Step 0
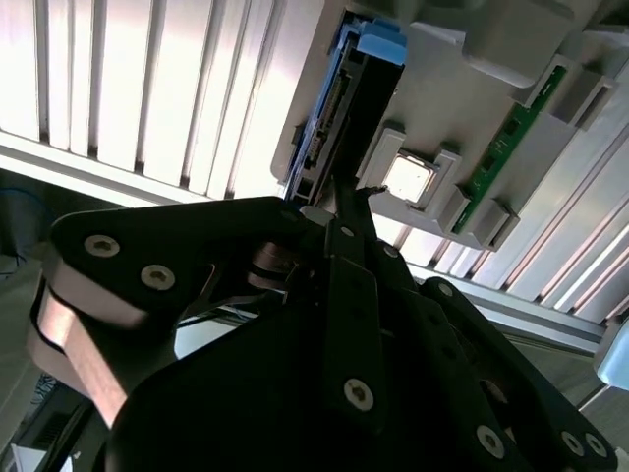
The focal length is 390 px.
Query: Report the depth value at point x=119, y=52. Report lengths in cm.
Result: 28.3 cm
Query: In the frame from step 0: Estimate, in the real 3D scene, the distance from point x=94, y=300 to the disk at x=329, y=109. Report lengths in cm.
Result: 10.7 cm
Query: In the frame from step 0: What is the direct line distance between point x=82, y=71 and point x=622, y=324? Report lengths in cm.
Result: 50.7 cm
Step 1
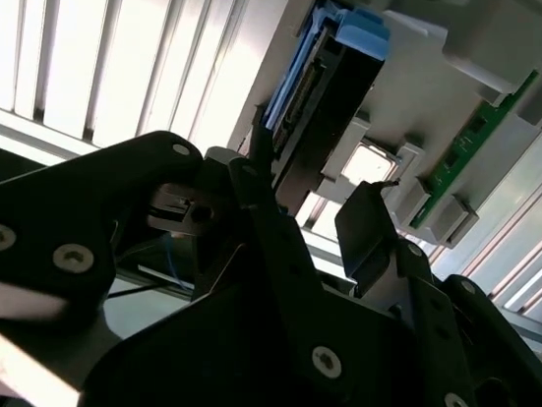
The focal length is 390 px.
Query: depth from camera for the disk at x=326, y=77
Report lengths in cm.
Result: 13.0 cm
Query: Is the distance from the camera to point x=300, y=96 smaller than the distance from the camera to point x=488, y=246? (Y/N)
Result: Y
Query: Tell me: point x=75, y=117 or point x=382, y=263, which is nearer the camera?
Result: Point x=382, y=263
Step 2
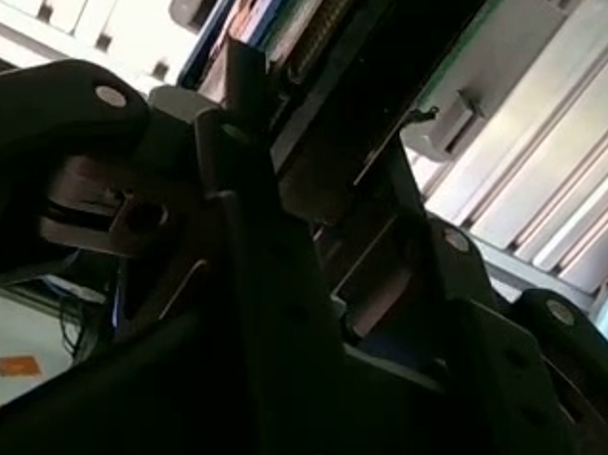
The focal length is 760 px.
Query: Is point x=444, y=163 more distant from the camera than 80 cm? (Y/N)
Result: N
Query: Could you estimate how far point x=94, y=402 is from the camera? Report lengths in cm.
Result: 7.1 cm
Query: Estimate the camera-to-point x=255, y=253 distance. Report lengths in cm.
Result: 9.0 cm
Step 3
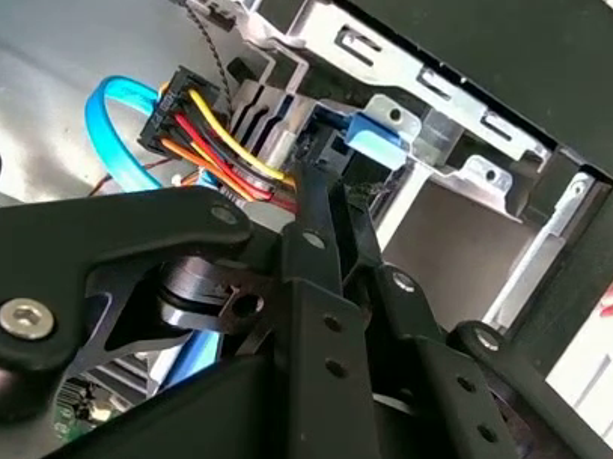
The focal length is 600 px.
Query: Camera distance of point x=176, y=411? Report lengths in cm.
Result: 7.2 cm
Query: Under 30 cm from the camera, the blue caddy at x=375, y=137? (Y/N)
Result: Y
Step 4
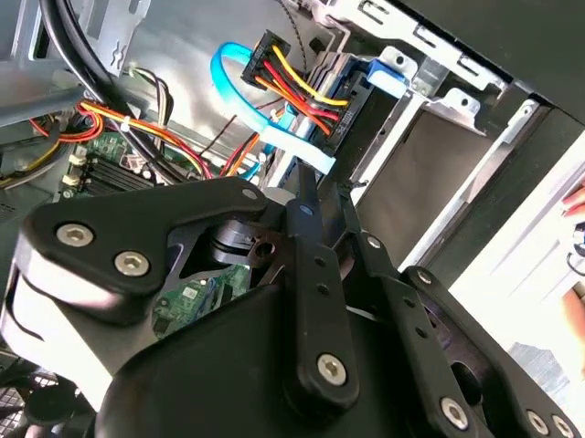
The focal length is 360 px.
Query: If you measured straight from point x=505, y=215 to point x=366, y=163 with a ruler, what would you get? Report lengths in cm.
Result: 6.9 cm
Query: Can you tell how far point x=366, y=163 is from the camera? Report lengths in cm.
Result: 17.9 cm
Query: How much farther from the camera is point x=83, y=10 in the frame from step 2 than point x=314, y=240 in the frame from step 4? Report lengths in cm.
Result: 34.7 cm
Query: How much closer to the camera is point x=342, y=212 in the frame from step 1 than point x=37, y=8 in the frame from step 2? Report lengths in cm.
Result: 29.2 cm
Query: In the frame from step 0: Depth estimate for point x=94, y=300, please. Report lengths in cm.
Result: 7.1 cm
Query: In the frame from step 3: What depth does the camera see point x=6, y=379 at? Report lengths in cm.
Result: 6.4 cm
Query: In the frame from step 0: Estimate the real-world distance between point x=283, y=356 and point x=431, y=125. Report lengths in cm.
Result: 25.9 cm
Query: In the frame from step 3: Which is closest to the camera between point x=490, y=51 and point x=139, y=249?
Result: Point x=139, y=249
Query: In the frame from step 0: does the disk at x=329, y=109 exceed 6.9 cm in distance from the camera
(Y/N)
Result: Y
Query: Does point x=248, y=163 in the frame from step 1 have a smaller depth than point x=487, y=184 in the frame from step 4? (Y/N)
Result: Y
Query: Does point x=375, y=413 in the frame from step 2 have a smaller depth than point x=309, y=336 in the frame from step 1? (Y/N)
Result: N
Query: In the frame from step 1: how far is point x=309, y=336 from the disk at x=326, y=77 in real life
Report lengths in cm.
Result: 9.2 cm
